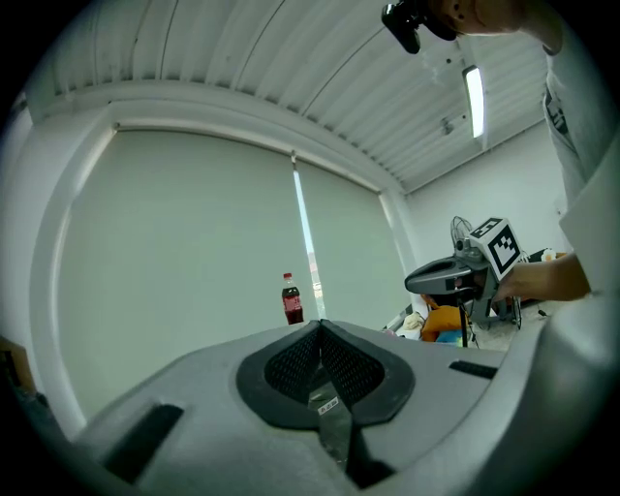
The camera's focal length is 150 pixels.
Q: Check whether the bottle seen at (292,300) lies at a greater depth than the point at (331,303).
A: no
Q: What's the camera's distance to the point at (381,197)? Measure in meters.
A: 2.41 m
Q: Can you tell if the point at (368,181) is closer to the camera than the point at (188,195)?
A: no
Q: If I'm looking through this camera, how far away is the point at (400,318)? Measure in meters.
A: 1.79 m
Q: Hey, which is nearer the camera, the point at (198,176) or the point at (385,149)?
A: the point at (198,176)
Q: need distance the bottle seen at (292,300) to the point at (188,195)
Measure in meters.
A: 0.93 m
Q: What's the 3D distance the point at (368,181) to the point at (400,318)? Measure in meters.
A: 2.09 m
